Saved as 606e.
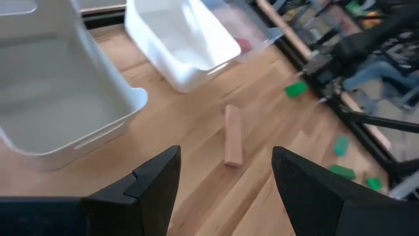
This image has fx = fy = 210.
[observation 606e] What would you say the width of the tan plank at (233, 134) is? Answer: approximately 33 mm
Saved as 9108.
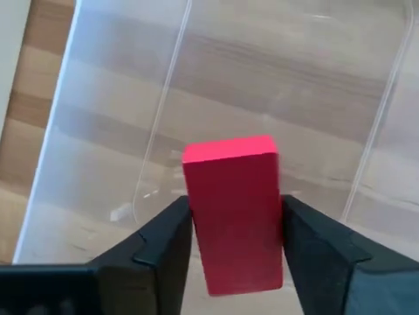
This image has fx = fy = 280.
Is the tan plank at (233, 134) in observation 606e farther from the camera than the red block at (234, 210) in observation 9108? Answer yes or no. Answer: yes
